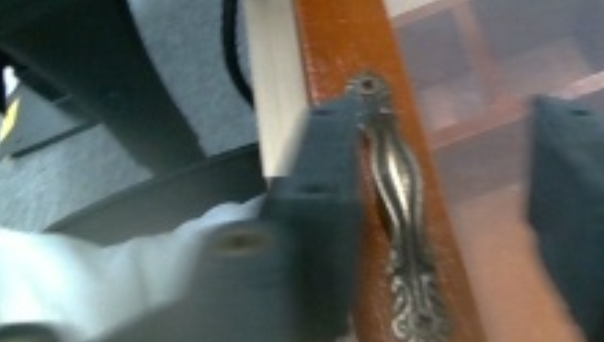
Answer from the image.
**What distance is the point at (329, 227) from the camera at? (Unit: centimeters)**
7.7

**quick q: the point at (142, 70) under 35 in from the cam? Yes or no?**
yes

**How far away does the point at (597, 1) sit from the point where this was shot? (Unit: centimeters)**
16.9

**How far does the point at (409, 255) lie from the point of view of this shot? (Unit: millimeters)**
93

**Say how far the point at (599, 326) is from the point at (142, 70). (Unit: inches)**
17.3

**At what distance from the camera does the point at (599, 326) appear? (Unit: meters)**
0.076

